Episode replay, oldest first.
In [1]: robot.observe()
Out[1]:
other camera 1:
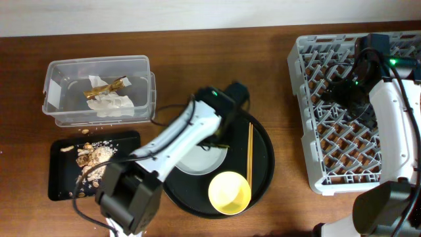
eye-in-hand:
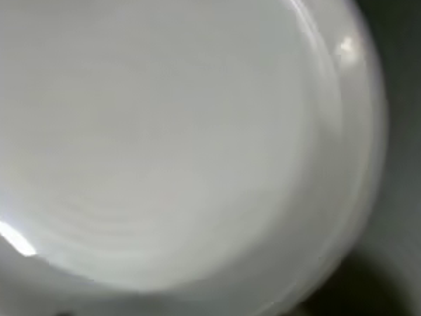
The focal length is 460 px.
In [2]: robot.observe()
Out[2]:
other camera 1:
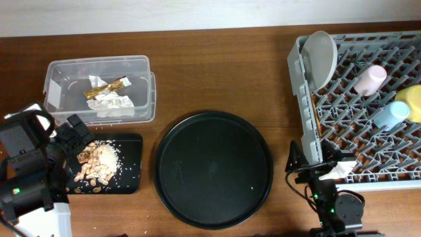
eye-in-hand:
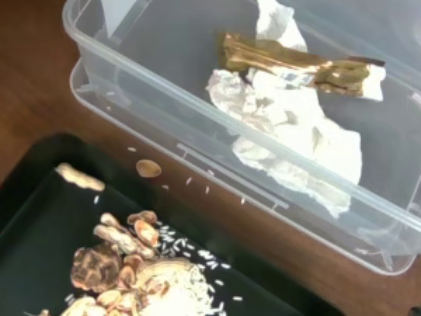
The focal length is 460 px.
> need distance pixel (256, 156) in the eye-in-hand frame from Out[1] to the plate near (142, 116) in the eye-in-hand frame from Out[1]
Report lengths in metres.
around 0.05 m
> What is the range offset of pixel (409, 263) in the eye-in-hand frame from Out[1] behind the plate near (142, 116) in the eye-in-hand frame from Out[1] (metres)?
around 0.03 m
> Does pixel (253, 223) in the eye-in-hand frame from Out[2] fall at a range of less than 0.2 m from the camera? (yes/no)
no
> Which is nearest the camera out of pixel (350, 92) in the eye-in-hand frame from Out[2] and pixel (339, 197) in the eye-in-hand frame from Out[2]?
pixel (339, 197) in the eye-in-hand frame from Out[2]
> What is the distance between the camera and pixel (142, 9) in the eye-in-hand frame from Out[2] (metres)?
around 0.42 m
